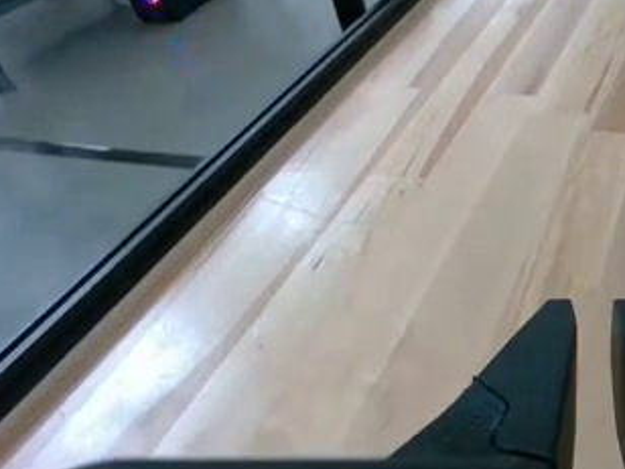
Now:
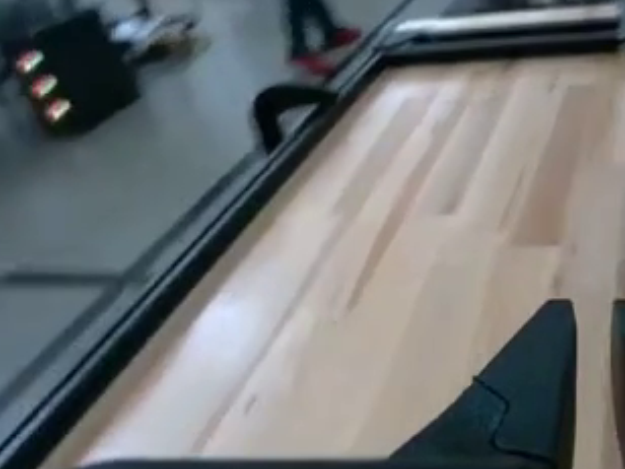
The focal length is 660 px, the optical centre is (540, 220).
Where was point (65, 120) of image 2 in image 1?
[160, 7]
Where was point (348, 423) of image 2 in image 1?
[414, 286]
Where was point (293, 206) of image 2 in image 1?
[370, 78]
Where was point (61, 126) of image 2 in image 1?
[155, 13]
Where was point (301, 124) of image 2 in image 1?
out of view
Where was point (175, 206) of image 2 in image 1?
[258, 96]
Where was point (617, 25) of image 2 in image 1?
out of view
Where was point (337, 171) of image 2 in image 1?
[417, 47]
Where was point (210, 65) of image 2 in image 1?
out of view
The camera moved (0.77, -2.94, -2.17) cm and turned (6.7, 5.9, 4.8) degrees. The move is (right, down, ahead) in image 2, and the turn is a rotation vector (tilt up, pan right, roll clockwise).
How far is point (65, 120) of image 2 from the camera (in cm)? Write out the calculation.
In image 1: (160, 7)
Lens distortion: small
Without the rotation = (160, 7) rotated by (-6.7, -5.9, -4.8) degrees = (62, 114)
Shift in y = 114 - 120 = -6 px, too small to triangulate
Depth ≈ 313.5 cm
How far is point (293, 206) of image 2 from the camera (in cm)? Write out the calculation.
In image 1: (370, 78)
Lens distortion: small
Without the rotation = (370, 78) rotated by (-6.7, -5.9, -4.8) degrees = (291, 171)
Shift in y = 171 - 206 = -35 px
Pixels from centre = 171 - 220 = -49 px
Depth = (focal length × move down - pixels from centre × move ahead) / shift = (660 × (-2.94) - (-49) × (-2.17)) / (-35) = (-1940.4 - 106.33) / (-35) = -2046.73 / (-35) = 58.5 cm
